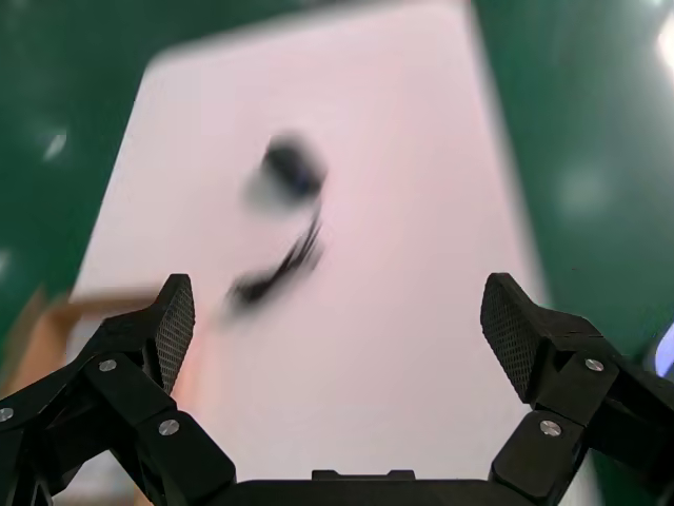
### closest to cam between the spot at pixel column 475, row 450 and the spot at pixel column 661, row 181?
spot at pixel column 475, row 450

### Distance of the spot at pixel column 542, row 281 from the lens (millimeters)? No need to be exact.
420

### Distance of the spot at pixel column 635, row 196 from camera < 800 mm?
yep

